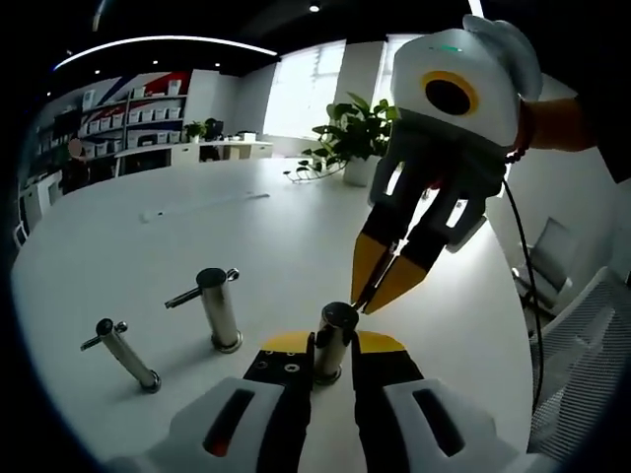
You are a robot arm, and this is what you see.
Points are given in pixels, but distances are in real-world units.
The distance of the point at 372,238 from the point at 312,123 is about 344 centimetres.
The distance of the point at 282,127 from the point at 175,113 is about 278 centimetres.
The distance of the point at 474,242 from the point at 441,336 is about 41 centimetres.
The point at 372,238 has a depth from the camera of 12 centimetres.
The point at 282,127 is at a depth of 344 centimetres.
